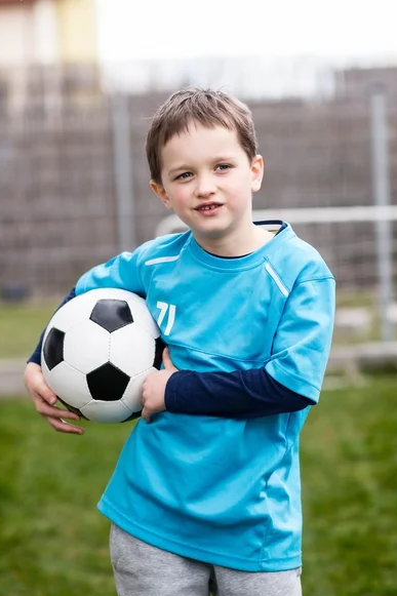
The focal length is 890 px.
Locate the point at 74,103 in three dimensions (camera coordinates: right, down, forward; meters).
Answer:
(-1.16, -1.83, 8.35)

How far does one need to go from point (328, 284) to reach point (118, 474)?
2.15ft

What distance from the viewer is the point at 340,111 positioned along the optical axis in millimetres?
8138

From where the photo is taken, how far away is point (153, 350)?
2093mm

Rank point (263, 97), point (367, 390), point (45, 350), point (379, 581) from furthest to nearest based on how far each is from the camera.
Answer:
point (263, 97)
point (367, 390)
point (379, 581)
point (45, 350)

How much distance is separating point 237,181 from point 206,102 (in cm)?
18

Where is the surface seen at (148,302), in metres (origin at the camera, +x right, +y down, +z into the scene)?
(-0.12, 0.01, 2.13)

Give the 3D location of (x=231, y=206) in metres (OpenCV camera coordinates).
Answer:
(0.07, -0.19, 1.90)

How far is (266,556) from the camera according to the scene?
75.4 inches

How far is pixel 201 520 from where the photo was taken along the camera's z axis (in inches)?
75.3

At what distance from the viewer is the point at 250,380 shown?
72.9 inches

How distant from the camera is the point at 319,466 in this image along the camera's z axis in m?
4.59

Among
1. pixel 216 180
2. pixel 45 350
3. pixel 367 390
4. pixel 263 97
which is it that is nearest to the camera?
pixel 216 180

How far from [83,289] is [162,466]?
579 mm

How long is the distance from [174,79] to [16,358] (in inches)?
130

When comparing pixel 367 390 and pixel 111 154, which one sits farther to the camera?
pixel 111 154

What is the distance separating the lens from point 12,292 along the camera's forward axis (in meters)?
8.23

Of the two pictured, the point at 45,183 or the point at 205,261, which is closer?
the point at 205,261

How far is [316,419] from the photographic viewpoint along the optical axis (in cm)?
548

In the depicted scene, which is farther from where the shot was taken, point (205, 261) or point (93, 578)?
point (93, 578)

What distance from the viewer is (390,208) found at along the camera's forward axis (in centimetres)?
677

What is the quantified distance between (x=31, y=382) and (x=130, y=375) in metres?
0.31

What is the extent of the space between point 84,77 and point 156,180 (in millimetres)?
6755
